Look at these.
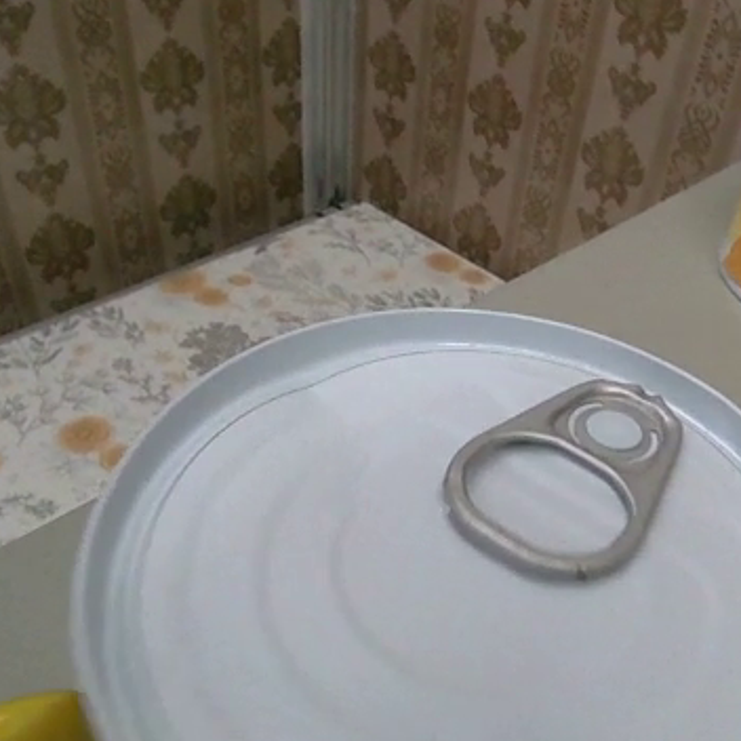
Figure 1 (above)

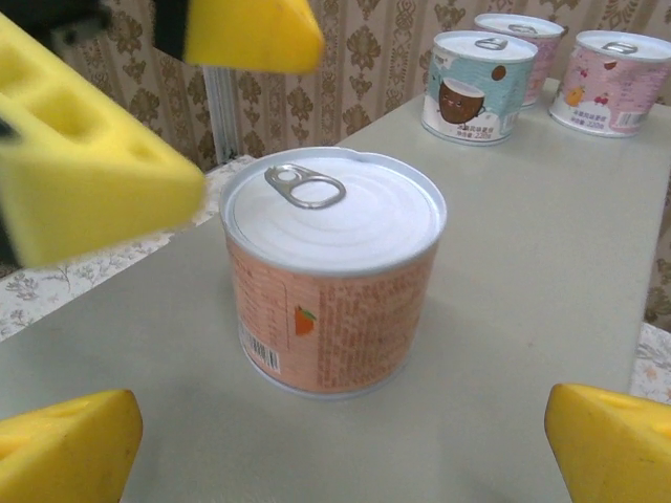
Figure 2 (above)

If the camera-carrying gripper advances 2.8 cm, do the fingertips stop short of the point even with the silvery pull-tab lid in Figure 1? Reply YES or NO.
YES

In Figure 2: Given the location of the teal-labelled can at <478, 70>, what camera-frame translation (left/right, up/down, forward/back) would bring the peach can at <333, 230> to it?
9.7 cm right, 11.7 cm up, 15.1 cm forward

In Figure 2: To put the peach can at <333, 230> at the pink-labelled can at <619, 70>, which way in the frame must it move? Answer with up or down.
up

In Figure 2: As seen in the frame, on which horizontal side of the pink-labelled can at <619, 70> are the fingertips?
left

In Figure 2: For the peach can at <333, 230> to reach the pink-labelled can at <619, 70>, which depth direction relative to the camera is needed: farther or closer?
farther

